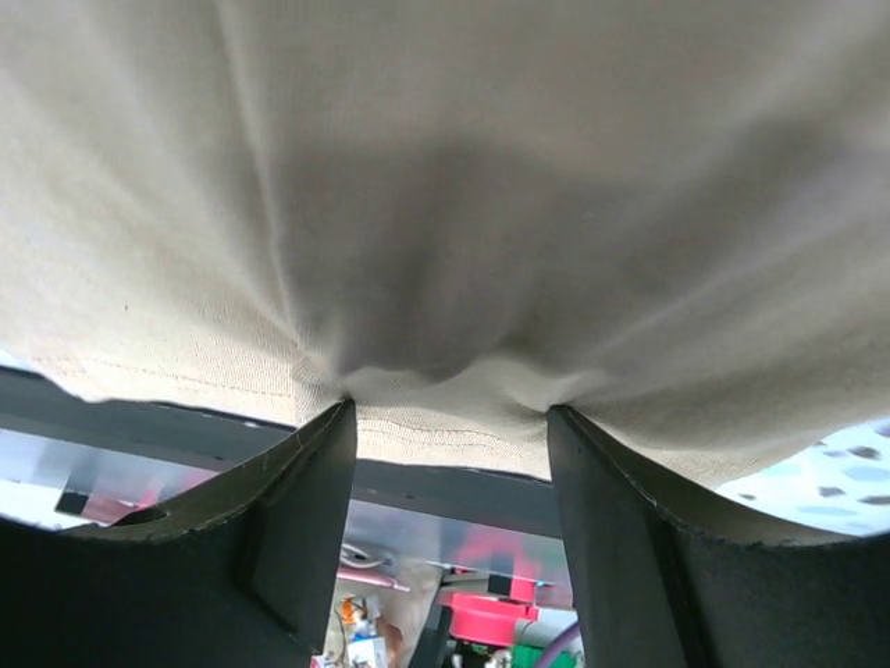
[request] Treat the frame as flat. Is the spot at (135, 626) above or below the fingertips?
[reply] below
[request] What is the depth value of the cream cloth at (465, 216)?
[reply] 8.6 centimeters
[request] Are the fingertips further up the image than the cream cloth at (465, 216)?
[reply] no
